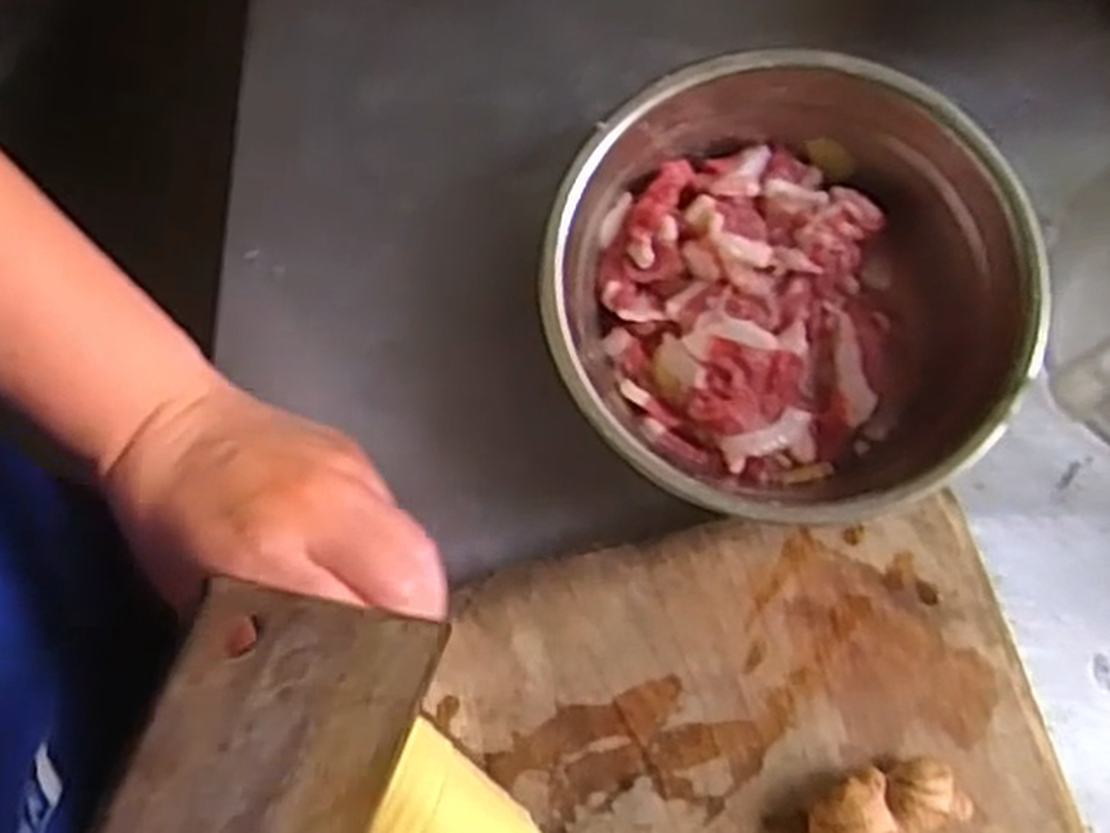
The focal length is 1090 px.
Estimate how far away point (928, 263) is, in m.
0.419
